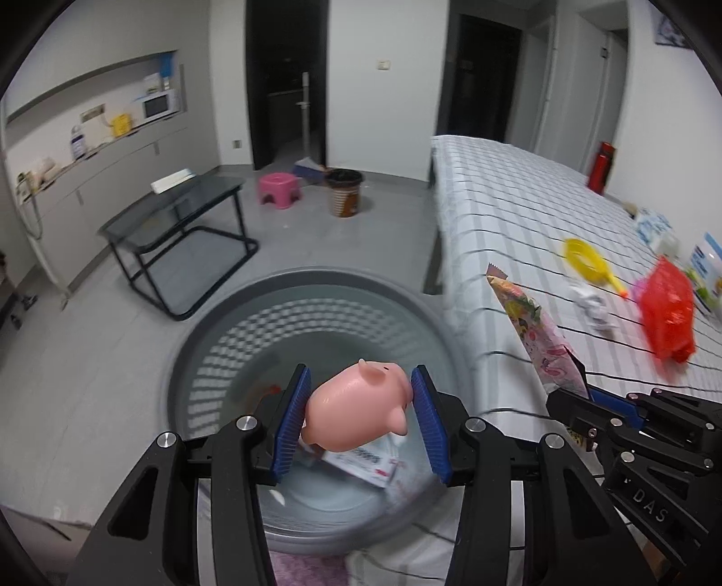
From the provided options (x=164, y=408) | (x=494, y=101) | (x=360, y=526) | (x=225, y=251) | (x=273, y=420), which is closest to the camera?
(x=273, y=420)

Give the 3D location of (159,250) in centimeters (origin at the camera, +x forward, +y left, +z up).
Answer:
(149.6, 137.4, 35.1)

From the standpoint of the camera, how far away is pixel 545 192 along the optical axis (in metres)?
0.485

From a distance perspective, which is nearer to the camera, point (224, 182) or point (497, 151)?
point (497, 151)

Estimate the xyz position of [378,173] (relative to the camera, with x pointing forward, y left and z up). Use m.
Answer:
(2.304, -0.146, 1.158)

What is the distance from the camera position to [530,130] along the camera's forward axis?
225.6 centimetres

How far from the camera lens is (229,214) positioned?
179.8 centimetres

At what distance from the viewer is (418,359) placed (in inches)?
11.03

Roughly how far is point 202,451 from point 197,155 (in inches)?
118.04

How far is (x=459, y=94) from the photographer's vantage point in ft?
8.393

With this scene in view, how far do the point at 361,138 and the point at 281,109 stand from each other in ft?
4.067

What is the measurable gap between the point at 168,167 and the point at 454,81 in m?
3.271

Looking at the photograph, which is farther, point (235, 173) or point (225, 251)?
point (235, 173)

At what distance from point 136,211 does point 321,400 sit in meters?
1.605

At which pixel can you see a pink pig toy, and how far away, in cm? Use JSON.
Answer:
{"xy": [361, 401], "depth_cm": 9.8}

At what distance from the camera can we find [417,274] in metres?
1.432

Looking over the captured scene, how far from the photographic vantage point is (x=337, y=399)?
98 millimetres

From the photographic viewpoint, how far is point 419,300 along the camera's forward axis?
258 millimetres

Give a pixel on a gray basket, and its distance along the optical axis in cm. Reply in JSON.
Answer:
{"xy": [217, 343], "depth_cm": 26.1}
